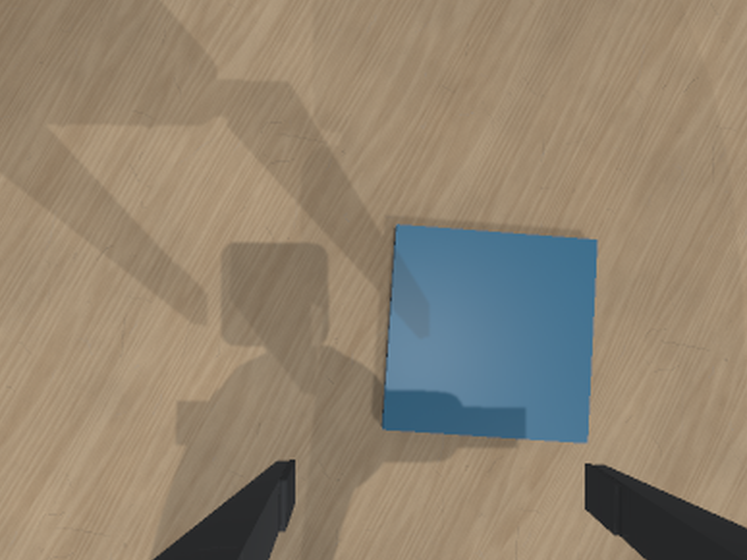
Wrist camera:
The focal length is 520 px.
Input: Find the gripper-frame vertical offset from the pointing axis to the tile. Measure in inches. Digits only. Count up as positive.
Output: +1.6
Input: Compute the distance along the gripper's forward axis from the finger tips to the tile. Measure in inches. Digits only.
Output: 2.8
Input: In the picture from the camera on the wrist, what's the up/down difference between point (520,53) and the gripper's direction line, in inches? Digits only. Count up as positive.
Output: +6.6
